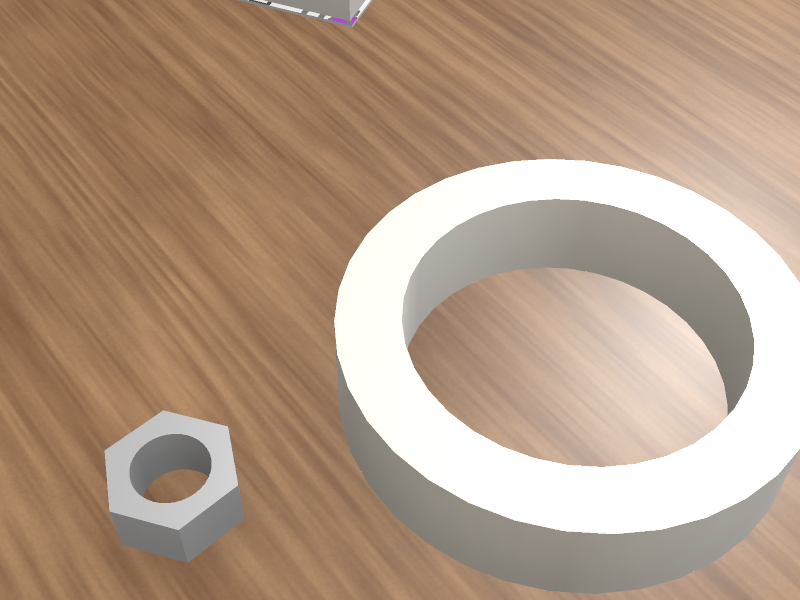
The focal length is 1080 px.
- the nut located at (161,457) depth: 23.1 centimeters
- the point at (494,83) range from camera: 32.9 centimeters
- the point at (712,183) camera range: 30.0 centimeters
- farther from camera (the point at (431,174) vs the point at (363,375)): the point at (431,174)
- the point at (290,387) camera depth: 25.2 centimeters
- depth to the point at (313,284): 27.3 centimeters
